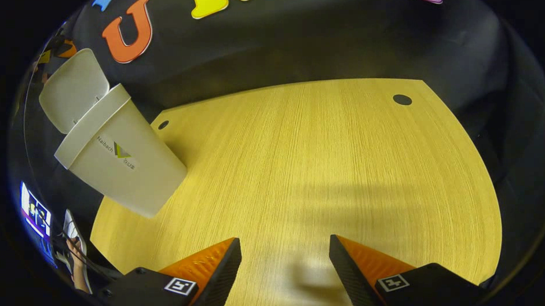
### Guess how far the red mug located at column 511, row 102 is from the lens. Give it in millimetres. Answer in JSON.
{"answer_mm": null}

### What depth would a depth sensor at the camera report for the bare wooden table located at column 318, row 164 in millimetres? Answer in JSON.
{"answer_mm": 349}

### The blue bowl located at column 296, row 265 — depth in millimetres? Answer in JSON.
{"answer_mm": null}

